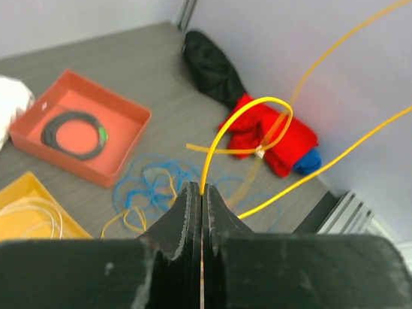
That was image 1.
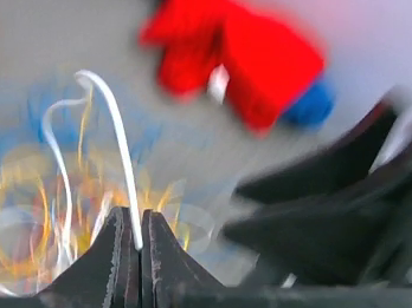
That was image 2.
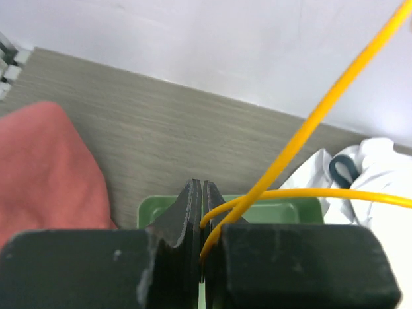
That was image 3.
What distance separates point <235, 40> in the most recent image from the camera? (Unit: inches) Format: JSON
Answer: {"estimate_in": 10.4}
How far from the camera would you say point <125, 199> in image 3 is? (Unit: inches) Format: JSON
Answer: {"estimate_in": 12.0}
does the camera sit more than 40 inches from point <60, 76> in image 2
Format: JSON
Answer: {"estimate": false}
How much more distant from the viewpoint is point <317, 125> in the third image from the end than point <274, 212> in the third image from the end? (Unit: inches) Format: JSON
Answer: {"estimate_in": 4.3}
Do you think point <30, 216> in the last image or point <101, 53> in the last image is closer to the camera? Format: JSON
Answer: {"estimate": "point <30, 216> in the last image"}
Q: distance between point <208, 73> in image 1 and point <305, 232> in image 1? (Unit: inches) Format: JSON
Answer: {"estimate_in": 18.1}
